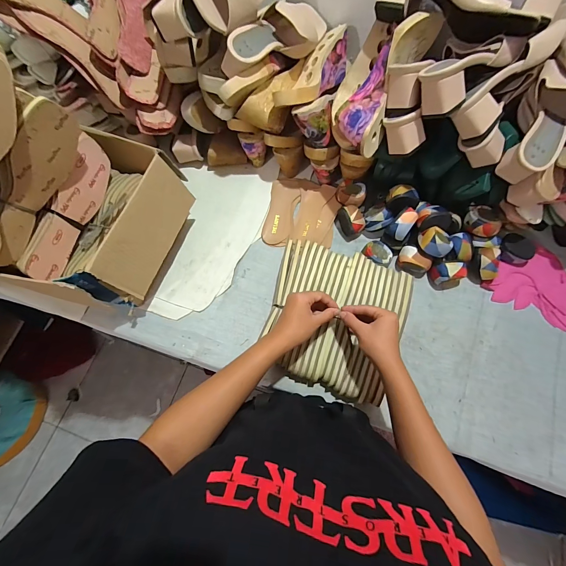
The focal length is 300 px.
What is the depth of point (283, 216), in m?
0.667
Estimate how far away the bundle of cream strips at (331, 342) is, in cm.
53.7
